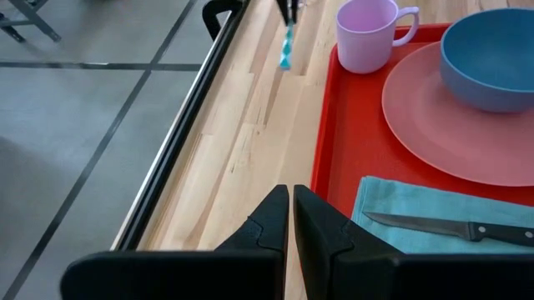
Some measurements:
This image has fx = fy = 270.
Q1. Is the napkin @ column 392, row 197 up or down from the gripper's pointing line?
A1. down

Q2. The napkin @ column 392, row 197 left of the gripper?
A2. no

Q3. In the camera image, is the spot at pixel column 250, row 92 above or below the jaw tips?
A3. above

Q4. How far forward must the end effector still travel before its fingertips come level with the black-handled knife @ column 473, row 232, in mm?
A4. 148 millimeters

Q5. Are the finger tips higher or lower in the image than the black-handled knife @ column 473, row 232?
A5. higher

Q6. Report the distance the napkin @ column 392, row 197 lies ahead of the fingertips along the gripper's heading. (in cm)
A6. 20.0 centimeters

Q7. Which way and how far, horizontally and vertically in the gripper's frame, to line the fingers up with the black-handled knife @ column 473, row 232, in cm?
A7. right by 21.2 centimeters, down by 12.6 centimeters

